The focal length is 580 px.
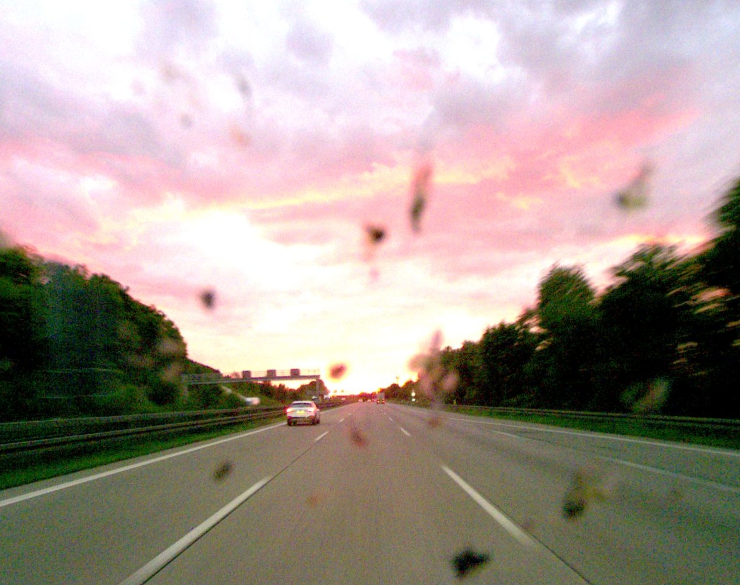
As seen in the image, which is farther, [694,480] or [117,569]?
[694,480]

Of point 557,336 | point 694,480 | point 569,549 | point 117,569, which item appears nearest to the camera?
point 117,569

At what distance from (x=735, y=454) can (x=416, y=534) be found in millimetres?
11461

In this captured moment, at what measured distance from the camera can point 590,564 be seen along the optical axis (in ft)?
16.1

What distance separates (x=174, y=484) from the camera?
34.1ft

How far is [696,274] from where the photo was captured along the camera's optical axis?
2053cm

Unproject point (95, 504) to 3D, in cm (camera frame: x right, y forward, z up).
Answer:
(-425, 844, -322)

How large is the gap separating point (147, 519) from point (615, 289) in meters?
28.4

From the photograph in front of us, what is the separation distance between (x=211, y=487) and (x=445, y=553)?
594 centimetres

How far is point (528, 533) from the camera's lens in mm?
6106

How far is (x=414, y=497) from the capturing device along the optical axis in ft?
28.1

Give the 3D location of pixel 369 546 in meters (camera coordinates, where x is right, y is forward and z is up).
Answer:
(-0.01, 5.71, -2.63)

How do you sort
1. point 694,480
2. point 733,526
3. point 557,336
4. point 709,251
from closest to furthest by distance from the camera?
point 733,526 < point 694,480 < point 709,251 < point 557,336

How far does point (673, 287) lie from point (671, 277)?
1.18m

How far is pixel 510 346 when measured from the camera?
6305 centimetres

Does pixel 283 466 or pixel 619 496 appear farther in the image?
pixel 283 466

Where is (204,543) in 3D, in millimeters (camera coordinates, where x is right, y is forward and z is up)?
(-1810, 5905, -2682)

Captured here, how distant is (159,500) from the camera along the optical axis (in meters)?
8.71

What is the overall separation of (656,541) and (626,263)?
2591 centimetres

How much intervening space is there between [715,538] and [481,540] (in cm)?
243

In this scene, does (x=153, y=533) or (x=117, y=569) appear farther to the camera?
(x=153, y=533)

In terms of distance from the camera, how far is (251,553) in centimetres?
542

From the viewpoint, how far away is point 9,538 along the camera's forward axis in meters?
6.24
